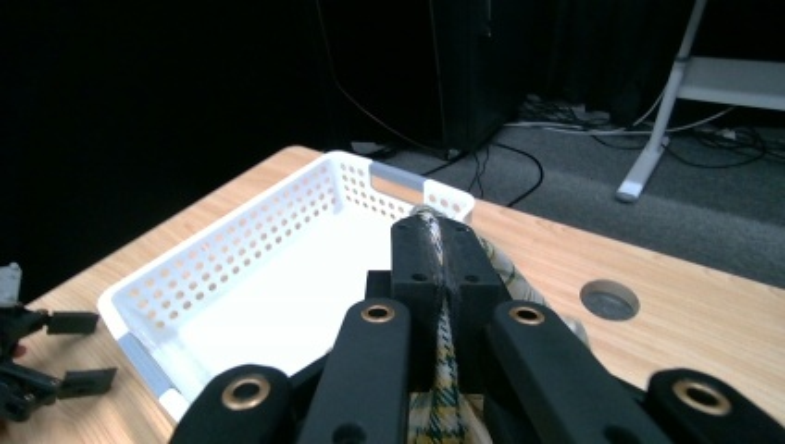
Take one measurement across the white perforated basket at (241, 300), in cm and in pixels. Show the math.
Real size ≈ 29.8 cm
Edges: (138, 369), (437, 183)
Size in pixels = √((437 − 138)² + (369 − 183)²) = 352 px
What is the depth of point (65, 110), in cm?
106.2
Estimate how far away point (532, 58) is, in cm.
186.8
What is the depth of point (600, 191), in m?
1.46
